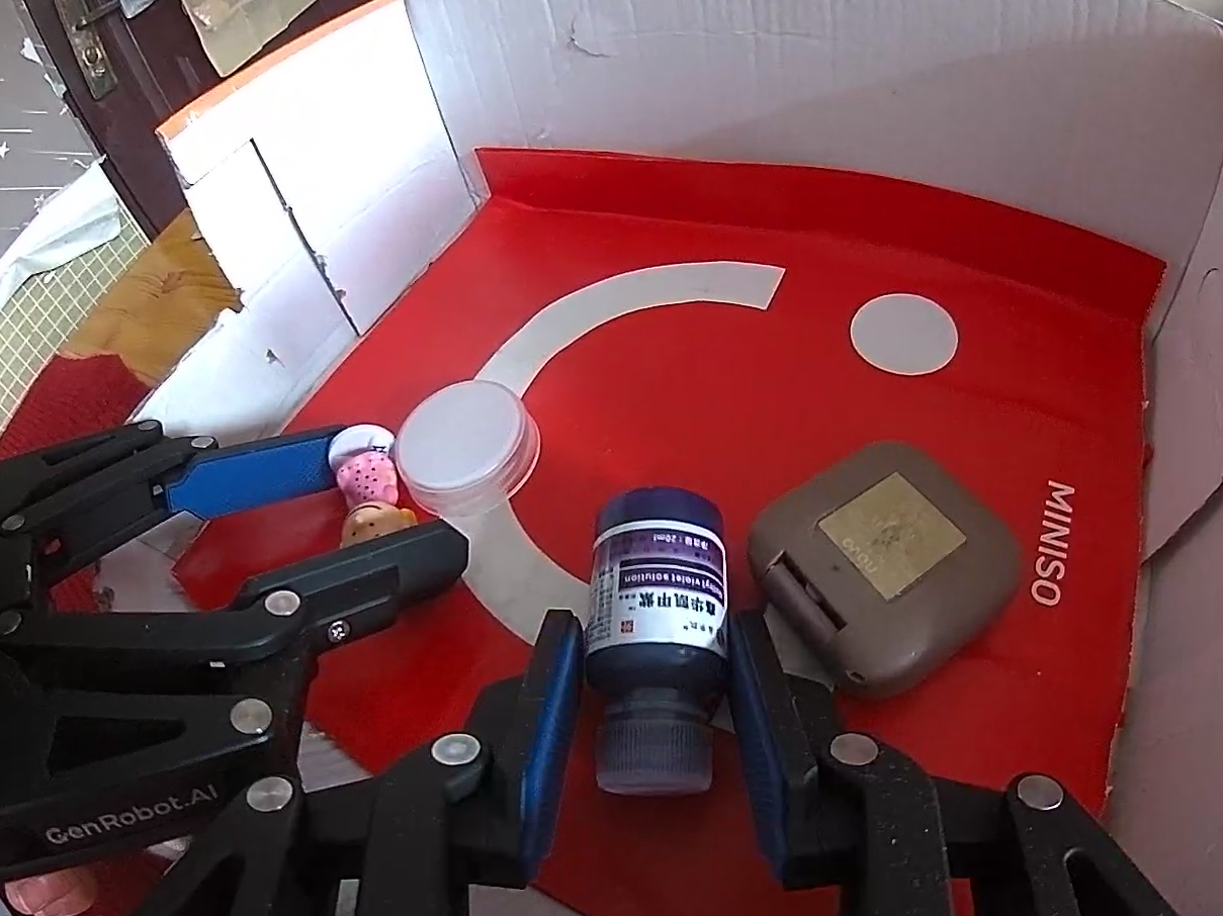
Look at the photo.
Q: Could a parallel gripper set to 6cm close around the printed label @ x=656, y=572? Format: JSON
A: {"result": true}
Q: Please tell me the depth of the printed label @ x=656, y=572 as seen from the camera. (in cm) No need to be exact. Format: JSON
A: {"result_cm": 11}
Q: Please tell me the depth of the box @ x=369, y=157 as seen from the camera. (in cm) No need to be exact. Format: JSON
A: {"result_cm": 20}
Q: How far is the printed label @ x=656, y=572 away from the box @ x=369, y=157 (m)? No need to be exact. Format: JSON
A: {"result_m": 0.20}
